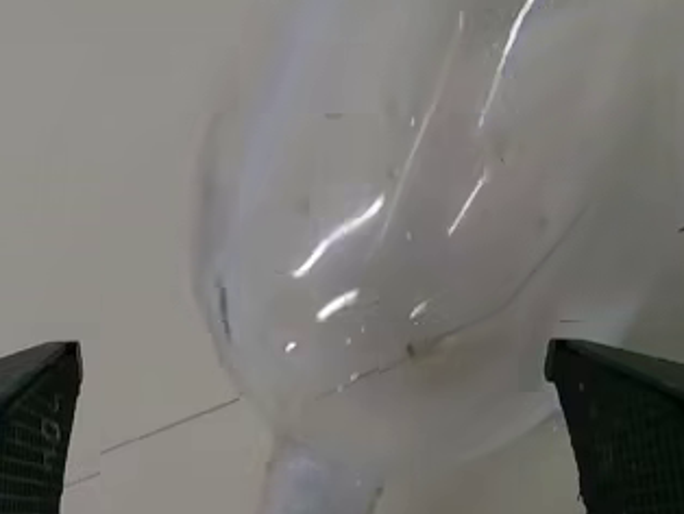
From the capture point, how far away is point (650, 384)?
0.085 m

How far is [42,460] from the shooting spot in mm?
80

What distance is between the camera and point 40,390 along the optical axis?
0.082 meters

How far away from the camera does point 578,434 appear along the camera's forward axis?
9.8cm

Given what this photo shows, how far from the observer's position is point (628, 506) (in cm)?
8.7
